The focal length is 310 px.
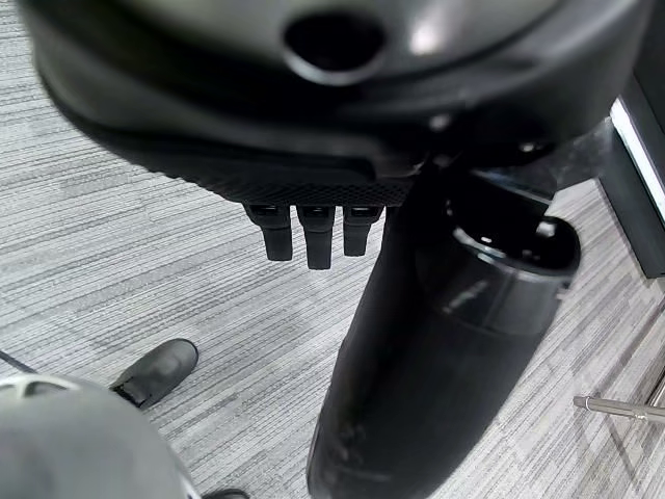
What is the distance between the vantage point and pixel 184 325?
54.9cm

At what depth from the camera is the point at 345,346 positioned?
0.305 ft

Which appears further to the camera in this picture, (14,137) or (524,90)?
(14,137)

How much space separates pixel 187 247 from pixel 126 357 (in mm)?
200

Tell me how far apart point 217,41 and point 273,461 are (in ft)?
2.168

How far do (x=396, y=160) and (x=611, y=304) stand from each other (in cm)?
143.3

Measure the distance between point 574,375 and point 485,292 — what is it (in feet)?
3.850

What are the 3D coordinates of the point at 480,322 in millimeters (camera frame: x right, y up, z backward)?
(28, -13, -66)

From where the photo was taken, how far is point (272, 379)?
588 millimetres

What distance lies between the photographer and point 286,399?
591mm

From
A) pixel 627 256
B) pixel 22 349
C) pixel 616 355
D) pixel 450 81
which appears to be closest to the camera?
pixel 450 81

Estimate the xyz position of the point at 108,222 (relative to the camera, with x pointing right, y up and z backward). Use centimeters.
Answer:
(-40.3, 6.6, -53.5)

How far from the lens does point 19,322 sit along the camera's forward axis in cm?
46.8

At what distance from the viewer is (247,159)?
61 millimetres

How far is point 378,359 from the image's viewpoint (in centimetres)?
7.8

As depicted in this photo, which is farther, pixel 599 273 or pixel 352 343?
pixel 599 273

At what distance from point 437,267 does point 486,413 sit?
0.129 ft

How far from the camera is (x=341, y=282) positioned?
0.677 m

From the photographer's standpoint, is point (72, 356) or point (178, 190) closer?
point (72, 356)

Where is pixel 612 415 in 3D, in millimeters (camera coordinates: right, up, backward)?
(863, -499, -1024)

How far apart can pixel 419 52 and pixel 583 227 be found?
4.526 feet

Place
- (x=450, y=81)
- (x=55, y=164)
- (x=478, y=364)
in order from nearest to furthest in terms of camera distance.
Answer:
(x=450, y=81), (x=478, y=364), (x=55, y=164)

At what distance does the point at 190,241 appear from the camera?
0.576m
